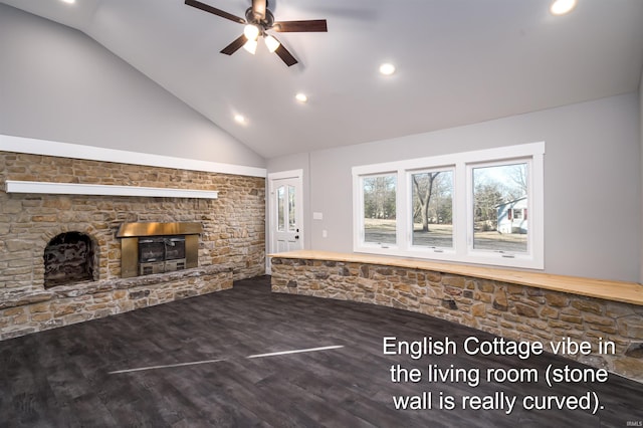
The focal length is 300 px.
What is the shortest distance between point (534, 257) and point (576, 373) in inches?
52.6

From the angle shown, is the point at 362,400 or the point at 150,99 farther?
the point at 150,99

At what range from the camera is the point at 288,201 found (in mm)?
6410

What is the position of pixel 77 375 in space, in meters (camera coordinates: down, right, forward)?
(1.44, -2.18, 2.64)

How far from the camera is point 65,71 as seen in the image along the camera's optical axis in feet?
13.6

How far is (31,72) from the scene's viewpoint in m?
3.86

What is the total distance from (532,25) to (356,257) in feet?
11.6

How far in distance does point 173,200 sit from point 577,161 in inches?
230

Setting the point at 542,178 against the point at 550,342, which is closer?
the point at 550,342

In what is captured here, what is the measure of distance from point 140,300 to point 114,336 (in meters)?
1.10

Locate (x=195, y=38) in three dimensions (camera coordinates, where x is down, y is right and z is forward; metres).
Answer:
(-2.24, -1.61, 3.77)

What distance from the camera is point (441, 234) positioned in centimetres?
444

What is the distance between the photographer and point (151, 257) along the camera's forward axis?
491 centimetres

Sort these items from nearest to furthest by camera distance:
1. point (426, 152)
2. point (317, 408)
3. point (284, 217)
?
point (317, 408) → point (426, 152) → point (284, 217)

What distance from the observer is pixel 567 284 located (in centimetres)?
292

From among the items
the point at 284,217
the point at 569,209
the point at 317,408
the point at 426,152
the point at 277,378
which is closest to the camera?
the point at 317,408

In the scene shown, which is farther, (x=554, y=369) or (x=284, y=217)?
(x=284, y=217)

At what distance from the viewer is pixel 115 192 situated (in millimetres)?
4438

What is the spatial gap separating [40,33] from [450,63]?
5278 millimetres

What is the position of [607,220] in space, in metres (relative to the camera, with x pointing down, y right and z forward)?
(0.07, 3.01, 3.11)

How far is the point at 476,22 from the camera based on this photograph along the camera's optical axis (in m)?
2.68

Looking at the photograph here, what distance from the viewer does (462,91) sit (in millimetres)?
3520

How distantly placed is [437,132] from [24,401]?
205 inches
